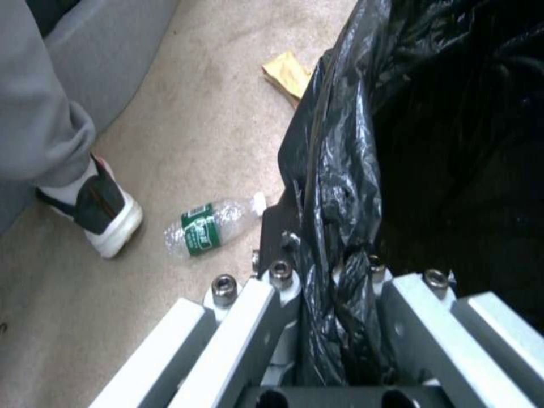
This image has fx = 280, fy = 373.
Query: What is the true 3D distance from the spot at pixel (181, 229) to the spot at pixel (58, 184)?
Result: About 18.6 centimetres, straight-line.
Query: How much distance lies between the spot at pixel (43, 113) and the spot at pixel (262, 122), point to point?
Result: Straight line: 38.6 centimetres.
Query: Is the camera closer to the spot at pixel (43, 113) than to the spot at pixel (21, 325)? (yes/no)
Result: Yes.
